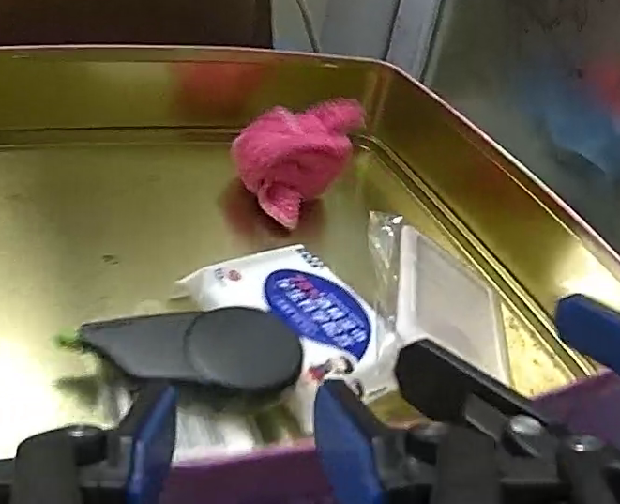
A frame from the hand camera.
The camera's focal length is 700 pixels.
Looking at this photo, what's the depth of the white packet at (446, 295)? Answer in metres.
0.319 m
Tell me how far into the scene point (297, 158) sits, measured from the camera. Answer in metres.
0.392 m
If you stretched a string from point (285, 438) straight to point (289, 217), how long would it be? Answer in metres.
0.164 m
